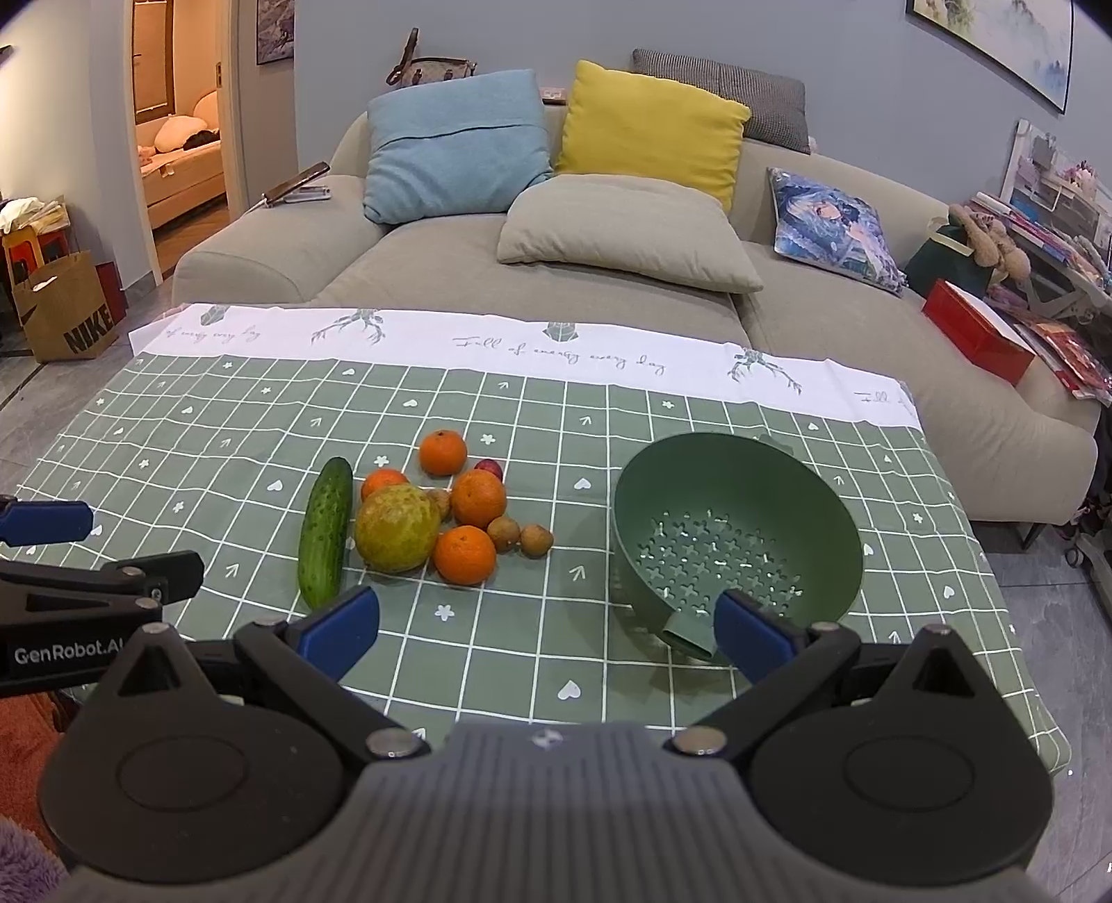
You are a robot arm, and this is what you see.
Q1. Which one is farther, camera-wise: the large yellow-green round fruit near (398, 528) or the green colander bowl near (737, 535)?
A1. green colander bowl

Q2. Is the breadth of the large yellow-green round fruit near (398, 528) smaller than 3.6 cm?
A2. Nope.

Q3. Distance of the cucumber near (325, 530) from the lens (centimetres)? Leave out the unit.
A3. 37.4

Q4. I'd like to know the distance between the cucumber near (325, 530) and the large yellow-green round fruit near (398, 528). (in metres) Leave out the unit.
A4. 0.067

